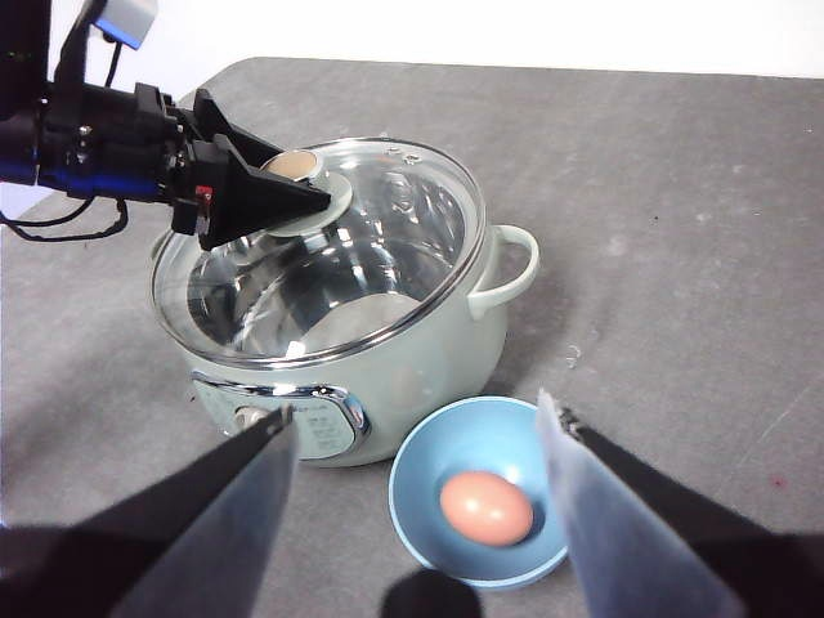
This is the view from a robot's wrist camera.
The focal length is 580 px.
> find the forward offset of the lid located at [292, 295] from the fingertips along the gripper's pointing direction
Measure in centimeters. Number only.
36.6
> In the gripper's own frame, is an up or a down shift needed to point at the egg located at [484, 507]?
down
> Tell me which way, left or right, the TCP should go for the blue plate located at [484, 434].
right
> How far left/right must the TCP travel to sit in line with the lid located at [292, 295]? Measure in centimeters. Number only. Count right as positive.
-11.3
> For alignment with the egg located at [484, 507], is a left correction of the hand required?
No
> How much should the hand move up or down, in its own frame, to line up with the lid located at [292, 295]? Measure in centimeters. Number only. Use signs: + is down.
10.3
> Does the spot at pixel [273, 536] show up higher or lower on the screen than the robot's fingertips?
Lower
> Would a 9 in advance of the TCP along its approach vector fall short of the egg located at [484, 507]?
No
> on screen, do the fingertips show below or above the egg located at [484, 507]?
Above
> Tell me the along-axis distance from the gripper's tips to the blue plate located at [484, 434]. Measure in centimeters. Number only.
22.3
